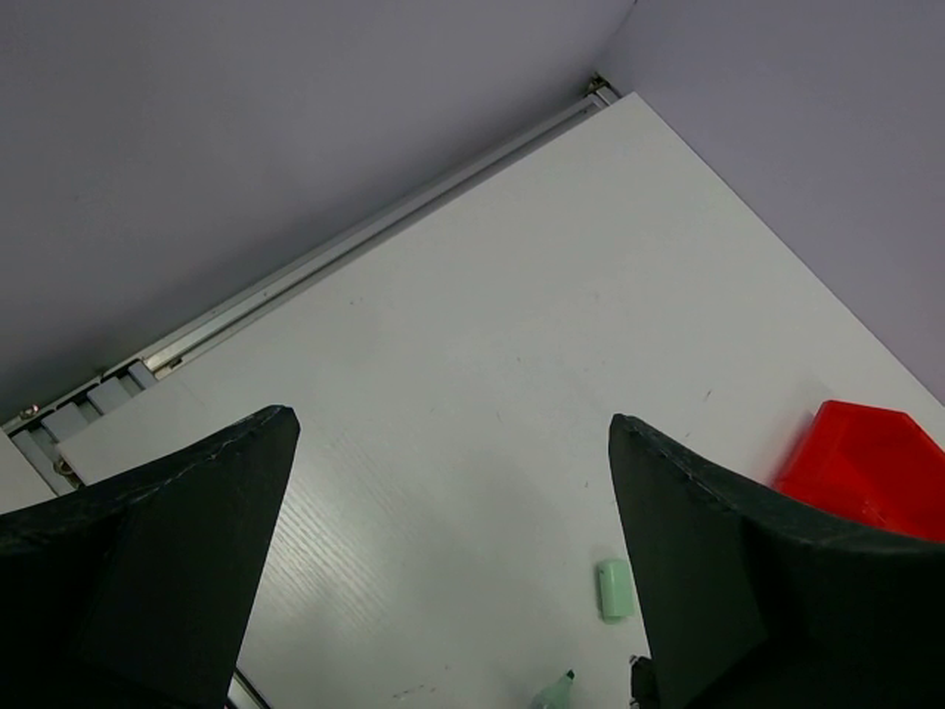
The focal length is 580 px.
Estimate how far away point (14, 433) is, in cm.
35.6
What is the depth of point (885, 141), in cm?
55.7
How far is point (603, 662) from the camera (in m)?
0.413
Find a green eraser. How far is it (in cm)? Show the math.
Position in the image: (614, 582)
Edge pixels: (613, 559), (619, 621)
Span in the image = √((619 - 613)² + (621 - 559)²) = 62 px
Physical span ≈ 4.3 cm
Depth = focal length · physical span / span in the image = 580 · 4.3 / 62 = 40.2 cm
